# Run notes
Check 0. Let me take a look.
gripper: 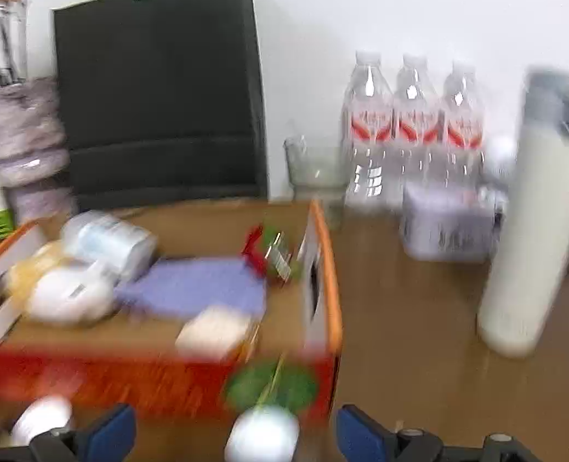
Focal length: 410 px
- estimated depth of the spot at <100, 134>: 46.9 cm
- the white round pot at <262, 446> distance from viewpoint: 21.2 cm
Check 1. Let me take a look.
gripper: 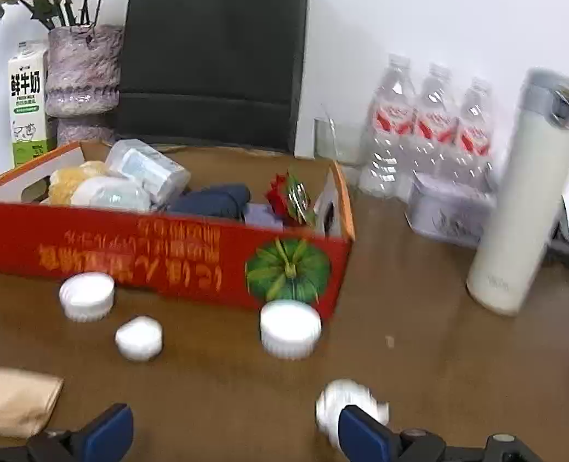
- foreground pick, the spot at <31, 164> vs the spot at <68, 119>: The spot at <31, 164>
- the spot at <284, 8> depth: 47.2 cm
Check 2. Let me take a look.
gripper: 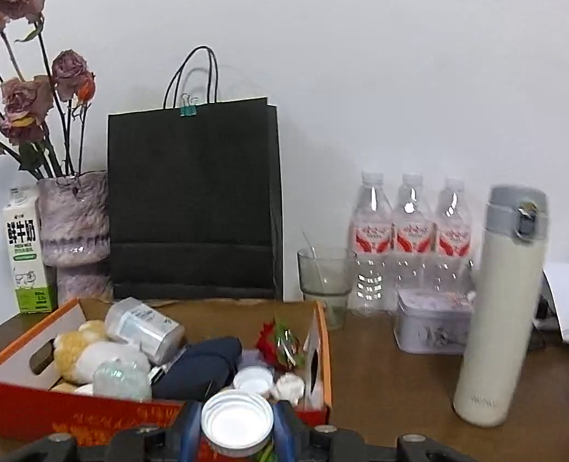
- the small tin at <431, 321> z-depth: 49.5 cm
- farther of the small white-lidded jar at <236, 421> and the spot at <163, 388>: The spot at <163, 388>
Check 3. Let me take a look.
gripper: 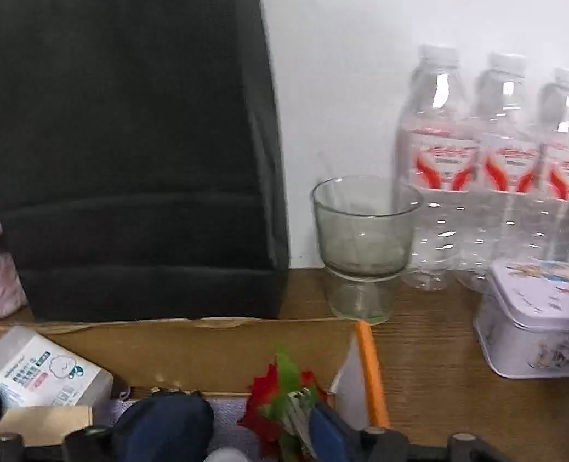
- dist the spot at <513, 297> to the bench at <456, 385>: 7.8 cm
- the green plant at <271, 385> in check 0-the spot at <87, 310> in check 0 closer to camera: The green plant at <271, 385> in check 0
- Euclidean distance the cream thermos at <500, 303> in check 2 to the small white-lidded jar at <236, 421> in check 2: 29.0 cm
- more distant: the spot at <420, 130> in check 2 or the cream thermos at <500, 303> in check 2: The spot at <420, 130> in check 2
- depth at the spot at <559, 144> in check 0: 23.3 cm
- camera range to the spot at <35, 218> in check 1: 27.1 cm
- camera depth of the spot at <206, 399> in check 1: 21.2 cm
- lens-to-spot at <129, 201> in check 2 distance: 57.0 cm
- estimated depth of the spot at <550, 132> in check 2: 57.8 cm
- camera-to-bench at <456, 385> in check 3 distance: 26.7 cm
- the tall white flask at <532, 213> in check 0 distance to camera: 26.4 cm
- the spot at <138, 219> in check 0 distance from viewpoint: 41.8 cm
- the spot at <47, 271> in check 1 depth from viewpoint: 29.3 cm
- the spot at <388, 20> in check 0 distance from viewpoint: 48.7 cm
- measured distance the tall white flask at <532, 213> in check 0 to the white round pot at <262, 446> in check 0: 24.9 cm
